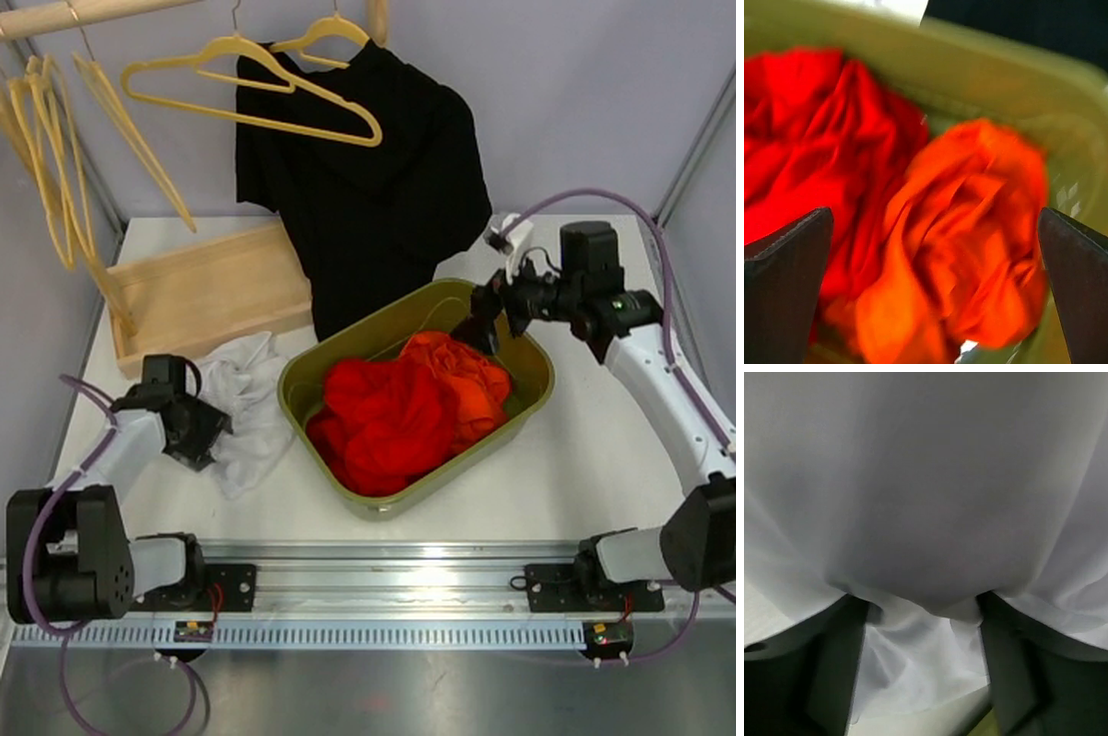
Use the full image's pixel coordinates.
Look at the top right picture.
Query: From the tips of the fingers, how far is it to the orange shirt at (962, 221) (cm)?
Result: 13.1 centimetres
Query: Left or right of the gripper: the green bin at (1008, 55)?
Result: right
Query: What's the horizontal offset of the red shirt at (778, 138) from the tool tip in this view (cm)?
Result: 12.0 centimetres left
Query: Relative to the TCP, is the black t-shirt at (1082, 0) off to the right?
Result: yes
